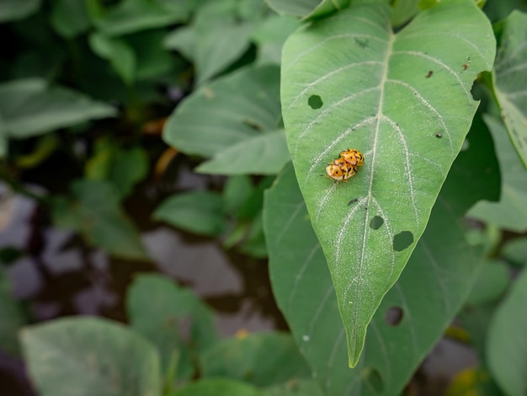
Estimate the distance that separates the pair of mating beetles at 345,165 and the point at 357,6. In millimetres, please.
66

For this image, determine the depth of the pair of mating beetles at 345,165. In millimetres, please.
188

What distance is the large green leaf at 226,112 from the camera at (millimetres)?
302

Along the viewing direction, how far away is the point at 319,123 (millimetres)?
193

Distance of the point at 425,164 from the lens (millimetres)?
187

